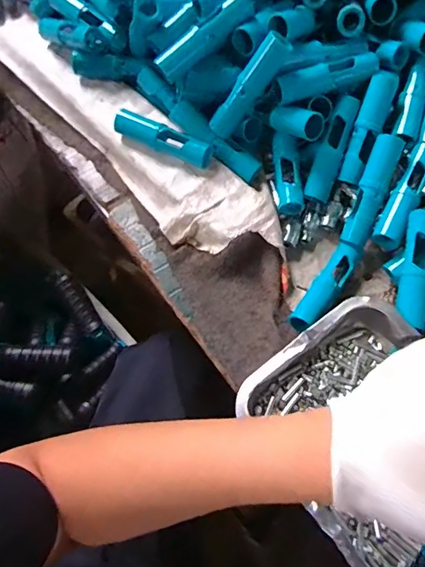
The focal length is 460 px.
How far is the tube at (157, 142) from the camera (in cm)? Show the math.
Opposite edges: (113, 119), (212, 159)
Physical span ≈ 12.5 cm
Span in the image = √((212 − 113)² + (159 − 119)²) = 107 px
Distance = focal length × physical span ÷ span in the image = 460 × 12.5 ÷ 107 = 53.7 cm
